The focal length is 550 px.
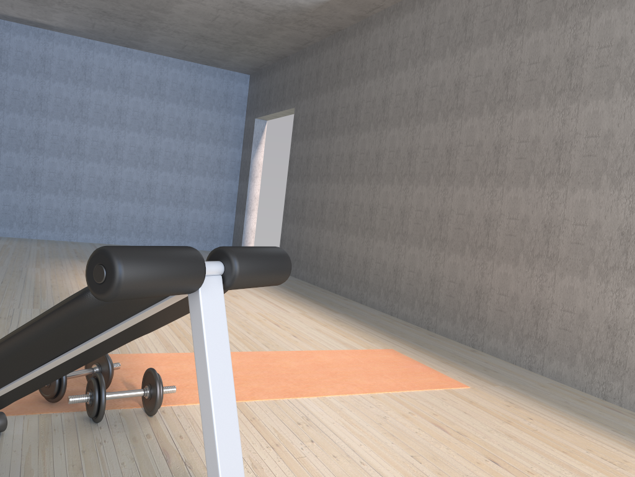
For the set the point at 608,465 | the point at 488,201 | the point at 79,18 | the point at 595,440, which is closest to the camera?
the point at 608,465

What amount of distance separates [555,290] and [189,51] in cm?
605

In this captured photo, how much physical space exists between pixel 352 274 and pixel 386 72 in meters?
1.91

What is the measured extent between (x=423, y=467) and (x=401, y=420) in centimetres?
41

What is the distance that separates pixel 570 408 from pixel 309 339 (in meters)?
1.54

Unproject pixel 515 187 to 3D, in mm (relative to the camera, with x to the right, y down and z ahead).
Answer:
(1289, -329, 3577)

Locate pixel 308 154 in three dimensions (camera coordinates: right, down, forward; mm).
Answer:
(-105, -972, 6410)

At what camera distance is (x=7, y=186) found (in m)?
7.20

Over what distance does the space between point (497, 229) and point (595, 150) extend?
83 centimetres

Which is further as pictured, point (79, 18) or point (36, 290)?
point (79, 18)

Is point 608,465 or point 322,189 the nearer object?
point 608,465

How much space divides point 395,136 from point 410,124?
226mm

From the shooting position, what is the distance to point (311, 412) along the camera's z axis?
2.28 m

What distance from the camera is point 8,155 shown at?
718 cm

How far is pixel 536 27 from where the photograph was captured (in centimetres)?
353

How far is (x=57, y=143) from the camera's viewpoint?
24.3 feet

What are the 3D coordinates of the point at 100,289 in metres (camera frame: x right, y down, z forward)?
(-0.31, 0.07, 0.80)

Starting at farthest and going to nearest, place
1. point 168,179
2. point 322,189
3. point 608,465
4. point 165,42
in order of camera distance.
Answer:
1. point 168,179
2. point 165,42
3. point 322,189
4. point 608,465

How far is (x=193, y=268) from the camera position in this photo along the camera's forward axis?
0.90 m

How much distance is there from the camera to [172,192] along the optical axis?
26.8ft

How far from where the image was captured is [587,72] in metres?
3.16

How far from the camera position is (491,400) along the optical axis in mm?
2704

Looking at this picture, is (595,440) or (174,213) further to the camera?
(174,213)
